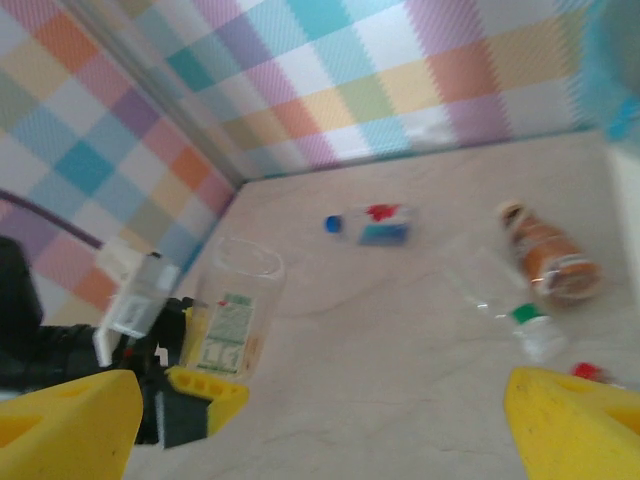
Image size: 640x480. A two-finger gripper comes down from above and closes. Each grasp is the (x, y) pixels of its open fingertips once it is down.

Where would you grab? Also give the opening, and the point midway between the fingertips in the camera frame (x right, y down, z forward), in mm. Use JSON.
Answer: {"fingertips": [[367, 225], [418, 214]], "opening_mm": 85, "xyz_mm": [119, -33, 611]}

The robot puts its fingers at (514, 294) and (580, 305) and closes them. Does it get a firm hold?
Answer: No

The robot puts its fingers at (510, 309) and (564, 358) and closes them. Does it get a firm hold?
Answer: Yes

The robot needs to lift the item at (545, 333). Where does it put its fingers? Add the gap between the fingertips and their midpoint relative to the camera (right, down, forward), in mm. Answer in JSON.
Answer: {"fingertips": [[502, 327], [574, 333]], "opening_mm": 67, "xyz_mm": [234, 94, 411]}

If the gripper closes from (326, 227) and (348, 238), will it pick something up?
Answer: Yes

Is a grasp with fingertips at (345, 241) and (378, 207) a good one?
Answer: No

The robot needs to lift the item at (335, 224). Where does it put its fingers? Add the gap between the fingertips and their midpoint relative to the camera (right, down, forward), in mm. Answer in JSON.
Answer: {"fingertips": [[325, 245], [356, 213]], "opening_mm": 80, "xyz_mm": [44, -21, 688]}

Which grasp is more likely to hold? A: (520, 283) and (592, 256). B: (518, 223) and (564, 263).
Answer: A

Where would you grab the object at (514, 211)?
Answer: [[508, 267], [573, 234]]

